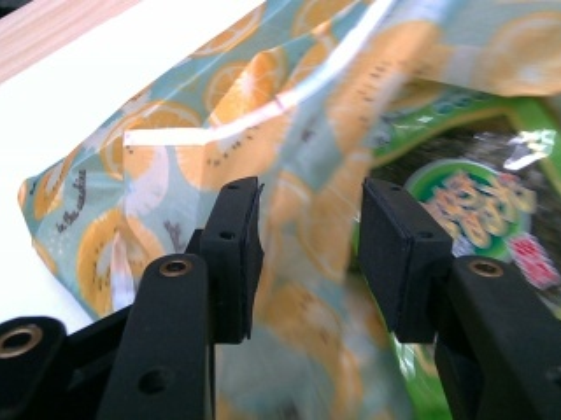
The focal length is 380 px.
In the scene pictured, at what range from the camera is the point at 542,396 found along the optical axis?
45mm

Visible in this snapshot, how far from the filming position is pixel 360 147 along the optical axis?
0.555 feet

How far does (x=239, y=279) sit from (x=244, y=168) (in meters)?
0.096

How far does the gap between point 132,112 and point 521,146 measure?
0.188 m

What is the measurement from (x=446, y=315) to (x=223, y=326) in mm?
46

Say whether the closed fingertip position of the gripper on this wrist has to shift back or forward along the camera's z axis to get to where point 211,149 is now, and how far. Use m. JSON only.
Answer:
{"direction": "forward", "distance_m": 0.064}

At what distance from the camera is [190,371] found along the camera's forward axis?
0.166 ft

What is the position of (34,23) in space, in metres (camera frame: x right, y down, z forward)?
(-0.203, -0.154, 0.314)

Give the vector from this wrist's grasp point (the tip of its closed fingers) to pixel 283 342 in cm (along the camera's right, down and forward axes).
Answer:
(-1.0, 5.3, 4.6)

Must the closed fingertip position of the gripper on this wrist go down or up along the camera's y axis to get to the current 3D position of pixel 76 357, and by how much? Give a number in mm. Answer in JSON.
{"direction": "down", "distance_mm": 23}

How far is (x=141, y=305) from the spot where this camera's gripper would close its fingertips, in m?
0.061

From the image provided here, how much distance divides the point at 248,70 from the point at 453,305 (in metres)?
0.149

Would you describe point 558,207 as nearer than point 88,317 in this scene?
Yes

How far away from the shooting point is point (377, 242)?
9.1 centimetres

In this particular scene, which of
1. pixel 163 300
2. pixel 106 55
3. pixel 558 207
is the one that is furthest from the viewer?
pixel 106 55

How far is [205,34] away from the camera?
0.250 metres

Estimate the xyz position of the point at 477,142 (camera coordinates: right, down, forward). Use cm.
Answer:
(9.1, -3.1, 17.3)

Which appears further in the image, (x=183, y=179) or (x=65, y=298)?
(x=65, y=298)

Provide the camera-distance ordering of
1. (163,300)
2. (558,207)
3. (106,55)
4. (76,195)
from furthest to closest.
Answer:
(106,55) > (76,195) > (558,207) > (163,300)

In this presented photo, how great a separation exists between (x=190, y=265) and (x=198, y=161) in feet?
0.355

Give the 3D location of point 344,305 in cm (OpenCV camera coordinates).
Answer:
(2.7, 4.1, 16.2)

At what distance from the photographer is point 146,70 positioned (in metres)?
0.249

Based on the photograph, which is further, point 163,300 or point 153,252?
point 153,252

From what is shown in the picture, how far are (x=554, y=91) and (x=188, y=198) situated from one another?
0.164 m

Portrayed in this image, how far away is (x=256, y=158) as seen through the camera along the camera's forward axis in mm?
169

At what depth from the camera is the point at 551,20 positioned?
0.148 meters

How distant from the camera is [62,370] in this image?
5.9cm
